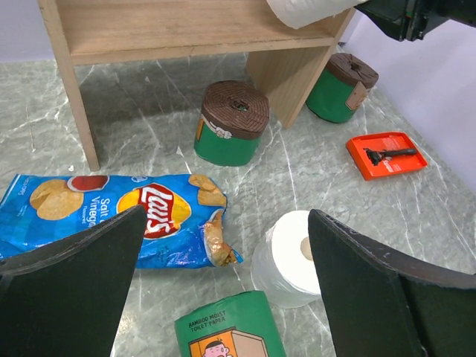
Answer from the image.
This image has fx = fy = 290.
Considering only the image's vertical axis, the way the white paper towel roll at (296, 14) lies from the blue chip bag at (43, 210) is up.
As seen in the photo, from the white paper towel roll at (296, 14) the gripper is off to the left.
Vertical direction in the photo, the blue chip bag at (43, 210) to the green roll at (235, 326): down.
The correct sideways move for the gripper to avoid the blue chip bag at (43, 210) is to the right.
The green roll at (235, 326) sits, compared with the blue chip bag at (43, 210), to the right in the photo.
